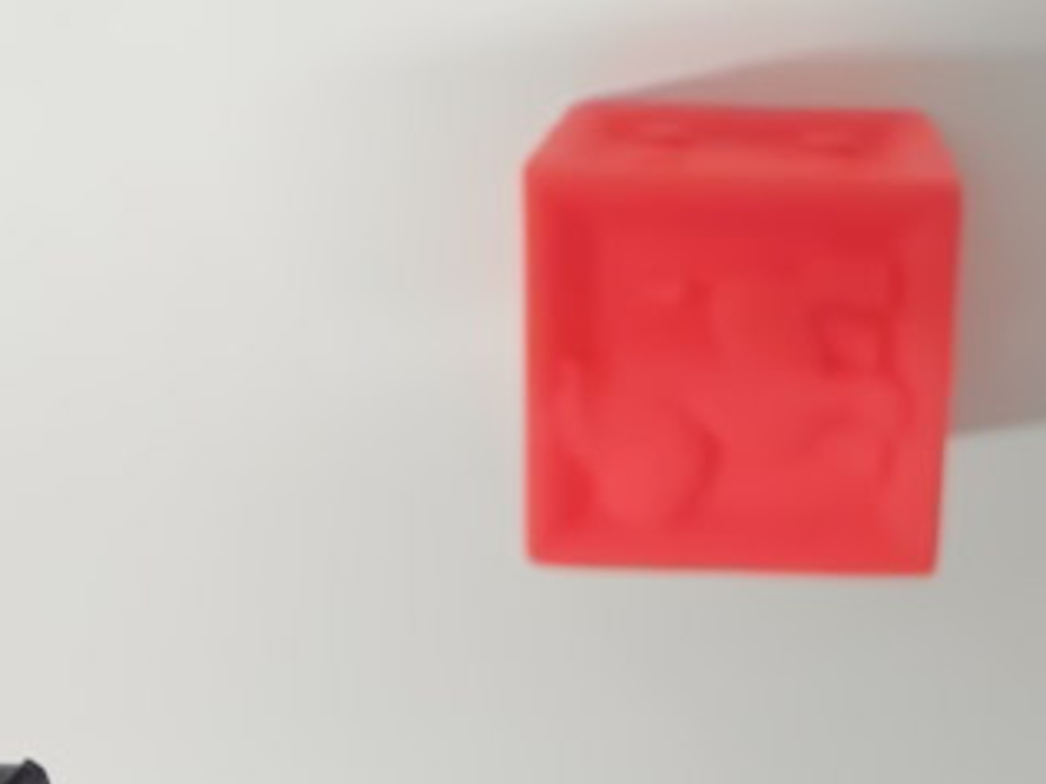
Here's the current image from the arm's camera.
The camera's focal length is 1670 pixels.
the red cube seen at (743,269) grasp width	5.2 cm
